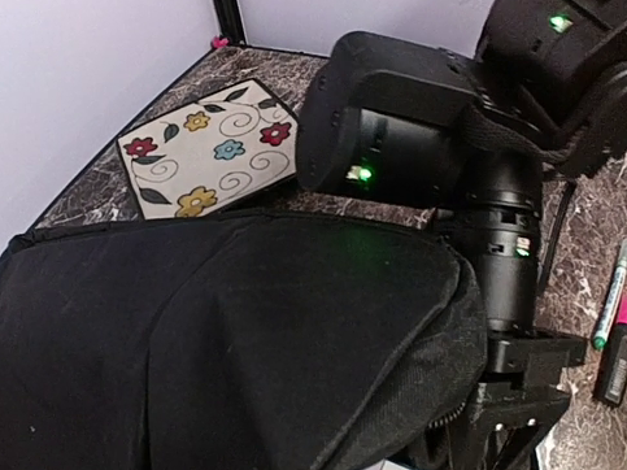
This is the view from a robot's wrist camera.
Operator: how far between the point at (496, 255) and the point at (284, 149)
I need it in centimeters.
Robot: Around 34.7 cm, point to point.
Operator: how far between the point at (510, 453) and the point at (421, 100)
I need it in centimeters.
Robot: Around 16.9 cm, point to point.
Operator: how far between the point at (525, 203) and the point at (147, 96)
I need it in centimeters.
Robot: Around 60.2 cm, point to point.
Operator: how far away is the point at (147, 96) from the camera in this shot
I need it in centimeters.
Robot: Close to 63.4 cm.
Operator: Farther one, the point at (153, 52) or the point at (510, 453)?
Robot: The point at (153, 52) lies farther out.
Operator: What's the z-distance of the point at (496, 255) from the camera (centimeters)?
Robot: Around 18.6 cm.
